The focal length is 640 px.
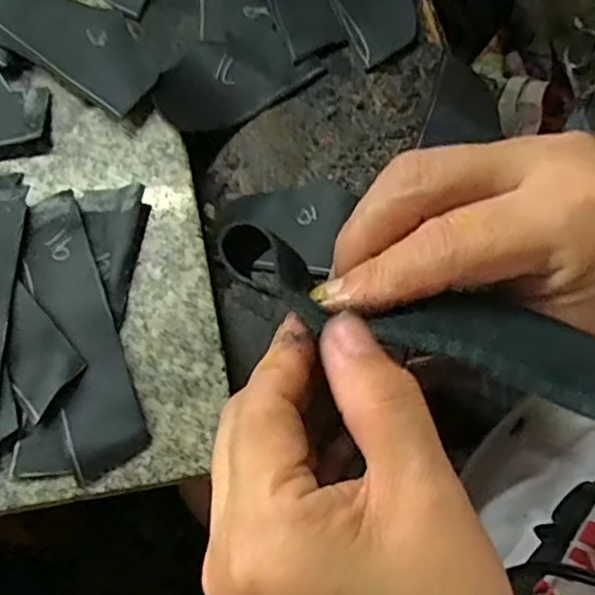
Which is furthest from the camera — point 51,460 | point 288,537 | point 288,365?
point 51,460

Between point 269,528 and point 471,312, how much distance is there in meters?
0.091

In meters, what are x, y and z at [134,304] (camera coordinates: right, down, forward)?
(-0.069, 0.003, 0.268)

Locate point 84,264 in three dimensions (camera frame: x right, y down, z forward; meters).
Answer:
(-0.090, -0.014, 0.268)

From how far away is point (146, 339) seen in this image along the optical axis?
0.262 m

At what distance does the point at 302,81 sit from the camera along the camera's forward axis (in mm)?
329

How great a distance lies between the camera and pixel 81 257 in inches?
10.61

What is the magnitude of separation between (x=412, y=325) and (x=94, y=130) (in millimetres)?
186

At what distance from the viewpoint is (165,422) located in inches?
9.85

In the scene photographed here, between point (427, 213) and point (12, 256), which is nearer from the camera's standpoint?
point (427, 213)

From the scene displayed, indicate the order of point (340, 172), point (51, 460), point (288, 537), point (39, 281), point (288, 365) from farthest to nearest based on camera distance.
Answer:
point (340, 172) → point (39, 281) → point (51, 460) → point (288, 365) → point (288, 537)

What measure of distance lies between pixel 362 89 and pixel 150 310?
157 mm

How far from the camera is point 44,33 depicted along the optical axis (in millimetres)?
305

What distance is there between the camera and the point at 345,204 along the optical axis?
306 millimetres

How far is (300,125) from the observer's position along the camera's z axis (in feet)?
1.055

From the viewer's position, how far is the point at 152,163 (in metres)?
0.292

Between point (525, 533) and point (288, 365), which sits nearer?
point (288, 365)

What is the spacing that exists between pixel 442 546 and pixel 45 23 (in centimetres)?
29.0

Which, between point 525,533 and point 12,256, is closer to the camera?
point 12,256

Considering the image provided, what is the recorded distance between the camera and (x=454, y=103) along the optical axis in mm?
325

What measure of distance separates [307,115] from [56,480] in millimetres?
205

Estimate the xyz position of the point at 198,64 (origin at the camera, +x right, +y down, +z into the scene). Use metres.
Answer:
(-0.049, -0.115, 0.325)

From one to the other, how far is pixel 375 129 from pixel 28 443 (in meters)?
0.215
